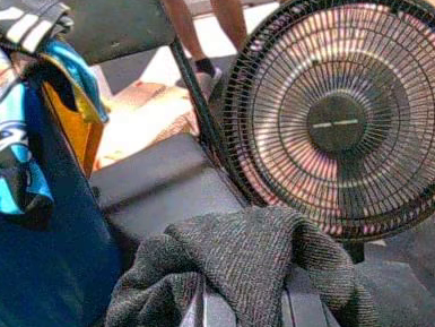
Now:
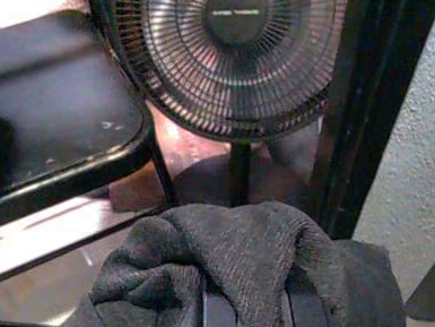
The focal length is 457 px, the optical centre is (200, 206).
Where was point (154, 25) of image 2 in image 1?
[259, 141]
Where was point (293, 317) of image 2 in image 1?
on the gripper
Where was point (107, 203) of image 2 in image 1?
hidden
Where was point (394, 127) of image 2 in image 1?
out of view
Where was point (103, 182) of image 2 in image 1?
hidden
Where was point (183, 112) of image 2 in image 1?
hidden
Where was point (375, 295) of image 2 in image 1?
on the gripper
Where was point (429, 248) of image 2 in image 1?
out of view
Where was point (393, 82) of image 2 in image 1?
out of view
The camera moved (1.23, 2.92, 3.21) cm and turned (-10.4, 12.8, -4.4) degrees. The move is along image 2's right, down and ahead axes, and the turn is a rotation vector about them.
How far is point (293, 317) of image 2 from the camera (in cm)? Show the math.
Match in image 1: it moves with the camera, so can't triangulate
Depth by eye ~ 8.2 cm
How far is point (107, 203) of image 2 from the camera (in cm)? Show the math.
Match in image 1: hidden, so can't triangulate
Depth by eye ~ 86.3 cm
